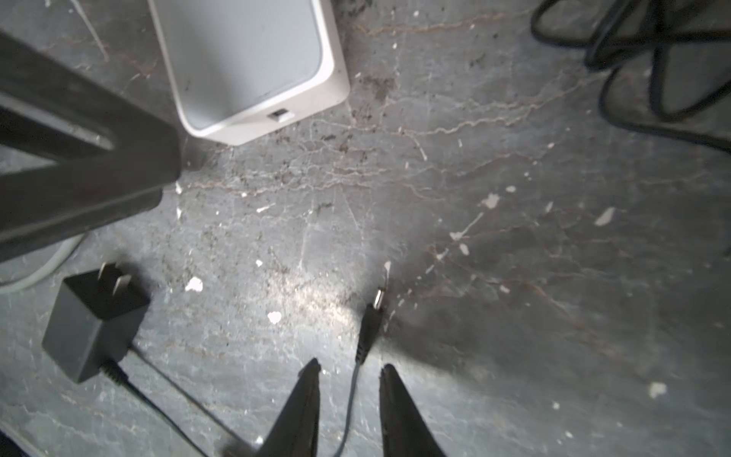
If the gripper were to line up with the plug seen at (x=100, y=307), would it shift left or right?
left
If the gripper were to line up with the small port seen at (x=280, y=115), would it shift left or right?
left
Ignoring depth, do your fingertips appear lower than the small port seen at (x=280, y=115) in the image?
yes
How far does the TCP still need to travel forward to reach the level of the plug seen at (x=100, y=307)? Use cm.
about 4.4 cm
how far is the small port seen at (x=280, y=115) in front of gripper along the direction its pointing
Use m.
about 0.054 m
